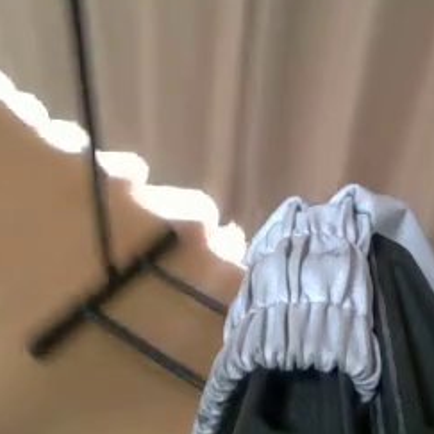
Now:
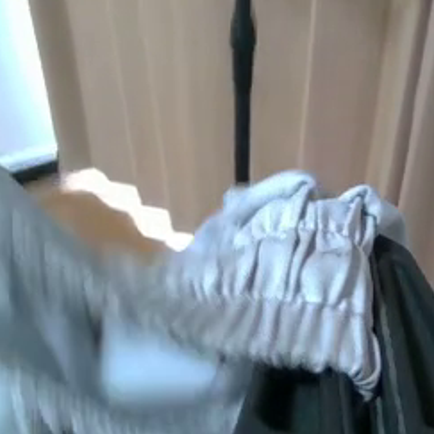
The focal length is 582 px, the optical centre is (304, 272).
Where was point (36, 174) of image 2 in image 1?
out of view
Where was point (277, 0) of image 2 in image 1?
out of view
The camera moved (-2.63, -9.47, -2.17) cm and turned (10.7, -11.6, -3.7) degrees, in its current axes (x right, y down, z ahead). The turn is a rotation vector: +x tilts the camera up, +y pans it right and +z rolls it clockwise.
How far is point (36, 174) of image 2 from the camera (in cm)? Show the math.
Same point in image 1: out of view, so can't triangulate
Estimated depth ≈ 183.4 cm
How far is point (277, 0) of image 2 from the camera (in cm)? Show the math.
Same point in image 1: out of view, so can't triangulate
Estimated depth ≈ 93.9 cm
